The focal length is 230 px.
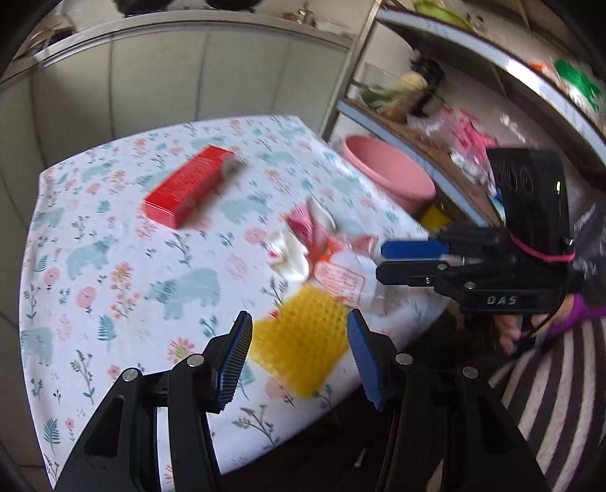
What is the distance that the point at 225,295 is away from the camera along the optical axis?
185 mm

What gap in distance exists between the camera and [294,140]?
15.60 inches

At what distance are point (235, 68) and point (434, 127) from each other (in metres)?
0.853

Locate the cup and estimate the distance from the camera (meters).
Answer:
(303, 231), 0.220 meters

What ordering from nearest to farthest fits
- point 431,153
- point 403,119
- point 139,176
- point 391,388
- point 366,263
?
point 391,388, point 366,263, point 139,176, point 431,153, point 403,119

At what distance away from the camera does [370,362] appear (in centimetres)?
8.2

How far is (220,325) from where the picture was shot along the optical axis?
0.168m

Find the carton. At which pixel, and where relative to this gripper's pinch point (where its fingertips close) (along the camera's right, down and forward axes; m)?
(186,187), offset (-0.121, -0.108, 0.085)

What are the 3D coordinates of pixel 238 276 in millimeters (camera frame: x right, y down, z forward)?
(-56, 16, 200)

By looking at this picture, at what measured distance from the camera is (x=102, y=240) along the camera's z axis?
0.174 m

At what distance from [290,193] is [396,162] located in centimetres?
37.5

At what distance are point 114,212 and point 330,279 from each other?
0.246 meters

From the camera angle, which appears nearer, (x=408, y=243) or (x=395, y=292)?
(x=408, y=243)

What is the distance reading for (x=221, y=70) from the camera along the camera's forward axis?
2.380ft

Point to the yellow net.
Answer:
(299, 341)

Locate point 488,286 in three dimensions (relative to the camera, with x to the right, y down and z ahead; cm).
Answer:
(11.1, 1.7, 10.6)

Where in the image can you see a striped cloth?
(549, 397)

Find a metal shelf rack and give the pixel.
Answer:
(413, 160)

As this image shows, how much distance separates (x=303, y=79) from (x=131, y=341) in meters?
1.303

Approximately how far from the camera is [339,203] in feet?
1.009

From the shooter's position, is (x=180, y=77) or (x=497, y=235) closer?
(x=497, y=235)

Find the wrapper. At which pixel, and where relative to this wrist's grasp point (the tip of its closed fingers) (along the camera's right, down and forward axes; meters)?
[341, 280], offset (0.032, -0.016, 0.054)

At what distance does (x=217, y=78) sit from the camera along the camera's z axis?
2.460 feet
